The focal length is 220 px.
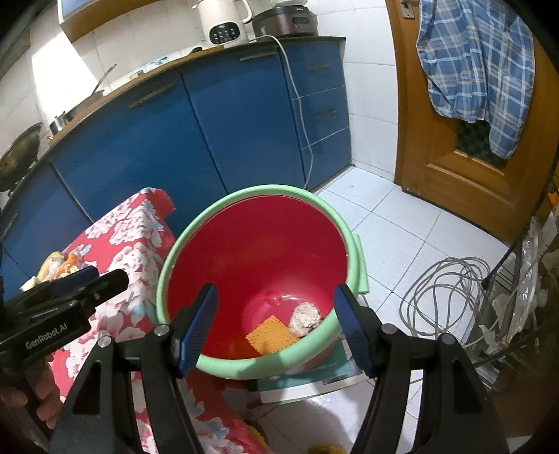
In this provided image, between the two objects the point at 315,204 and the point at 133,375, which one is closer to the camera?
the point at 133,375

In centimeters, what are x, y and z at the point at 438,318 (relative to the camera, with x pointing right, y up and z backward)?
(55.1, -29.8, -53.8)

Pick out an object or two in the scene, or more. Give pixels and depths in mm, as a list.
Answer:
- crumpled white wad (306,318): 369 mm
- orange wrapper (271,337): 379 mm

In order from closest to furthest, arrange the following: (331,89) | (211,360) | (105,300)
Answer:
(105,300) < (211,360) < (331,89)

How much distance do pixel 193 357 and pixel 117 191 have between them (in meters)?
0.664

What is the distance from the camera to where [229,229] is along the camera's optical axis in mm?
336

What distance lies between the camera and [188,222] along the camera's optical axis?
0.742m

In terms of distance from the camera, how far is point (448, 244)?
717mm

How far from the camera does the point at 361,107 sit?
915 millimetres

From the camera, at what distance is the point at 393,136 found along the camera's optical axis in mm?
894

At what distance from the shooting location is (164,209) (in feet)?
1.564

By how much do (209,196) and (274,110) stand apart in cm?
41.0

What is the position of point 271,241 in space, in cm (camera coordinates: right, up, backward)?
(-1.1, -1.8, -36.6)

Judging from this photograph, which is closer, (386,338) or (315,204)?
(386,338)

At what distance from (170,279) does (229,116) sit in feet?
1.958

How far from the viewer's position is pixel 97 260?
11.02 inches

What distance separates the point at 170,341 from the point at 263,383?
0.365m

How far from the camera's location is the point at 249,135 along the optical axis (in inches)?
28.61
